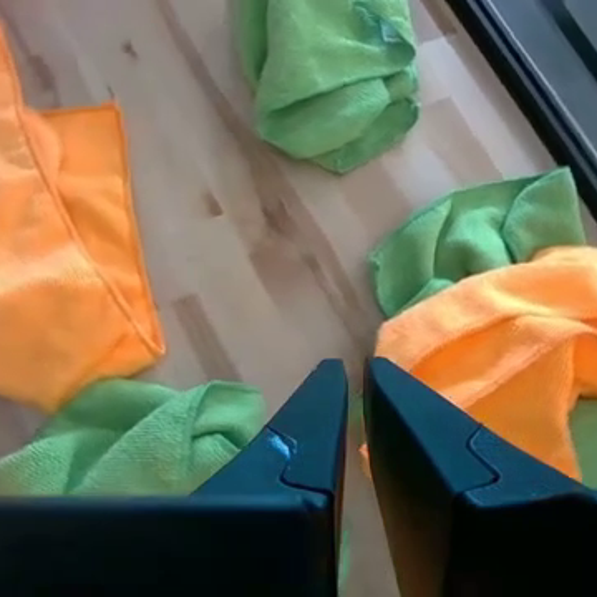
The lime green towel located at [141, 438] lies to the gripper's left.
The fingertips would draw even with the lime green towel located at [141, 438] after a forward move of 0.158 m.
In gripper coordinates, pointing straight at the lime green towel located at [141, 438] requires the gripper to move down.
